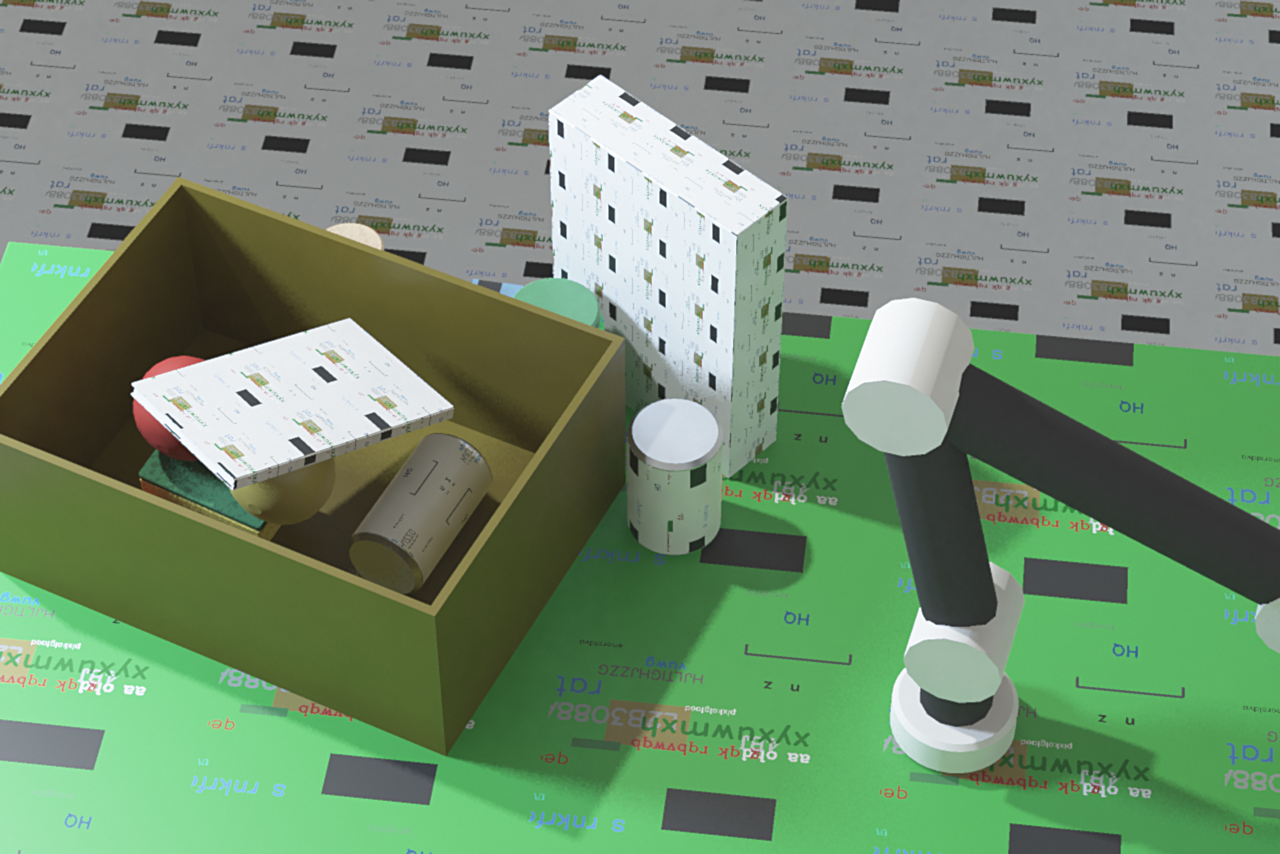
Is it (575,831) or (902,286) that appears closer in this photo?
(575,831)

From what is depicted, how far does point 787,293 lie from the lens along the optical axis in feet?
12.658

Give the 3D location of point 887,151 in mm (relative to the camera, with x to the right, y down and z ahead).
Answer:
(324, -361, 4030)

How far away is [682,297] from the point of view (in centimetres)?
237.2

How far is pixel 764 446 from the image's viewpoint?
2.493 metres

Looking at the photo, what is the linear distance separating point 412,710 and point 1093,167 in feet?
6.477

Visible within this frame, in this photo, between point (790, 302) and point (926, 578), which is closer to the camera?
point (926, 578)

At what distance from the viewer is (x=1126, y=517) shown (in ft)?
6.988

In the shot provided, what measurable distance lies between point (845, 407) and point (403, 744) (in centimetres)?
48.3

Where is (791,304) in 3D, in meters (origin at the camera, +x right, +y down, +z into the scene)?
(0.189, -0.153, 3.845)

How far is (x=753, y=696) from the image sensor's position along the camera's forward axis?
233.2cm

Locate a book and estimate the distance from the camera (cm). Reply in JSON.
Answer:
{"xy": [291, 403], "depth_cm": 232.2}

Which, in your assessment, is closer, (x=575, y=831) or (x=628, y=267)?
(x=575, y=831)

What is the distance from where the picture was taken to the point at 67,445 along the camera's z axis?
7.978ft

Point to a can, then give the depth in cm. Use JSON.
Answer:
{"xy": [674, 476], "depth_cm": 234.7}

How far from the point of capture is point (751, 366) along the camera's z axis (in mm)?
2400

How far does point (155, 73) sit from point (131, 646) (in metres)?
1.898

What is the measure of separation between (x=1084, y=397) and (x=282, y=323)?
663 millimetres

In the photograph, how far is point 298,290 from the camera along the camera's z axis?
2.485 m
